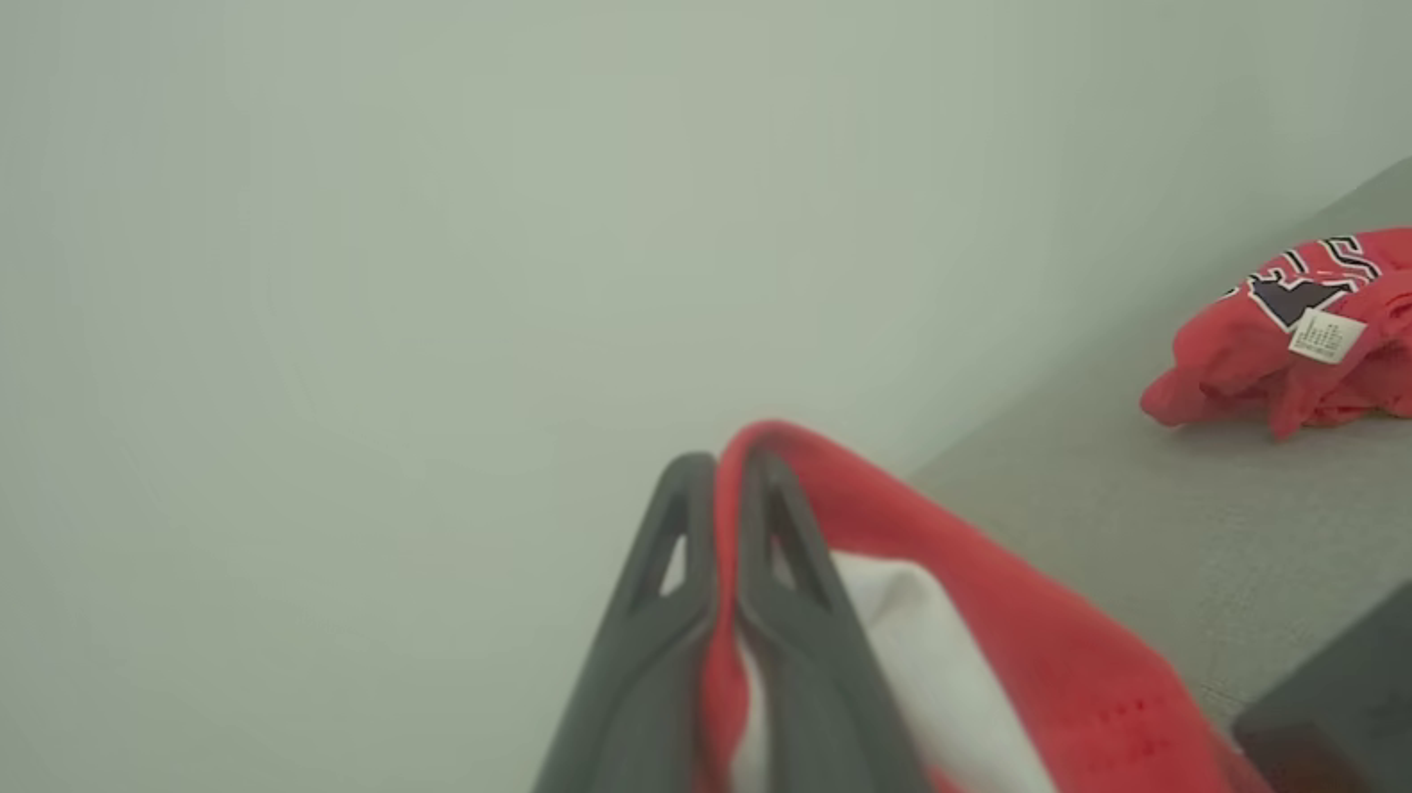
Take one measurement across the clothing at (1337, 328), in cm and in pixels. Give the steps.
True size ≈ 11.3 cm
Endpoints: (1325, 239), (1350, 418)
Size in the image = √((1350 - 1325)² + (418 - 239)²) = 181 px
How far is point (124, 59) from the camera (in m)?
0.44
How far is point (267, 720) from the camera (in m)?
0.56
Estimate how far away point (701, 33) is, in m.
0.63
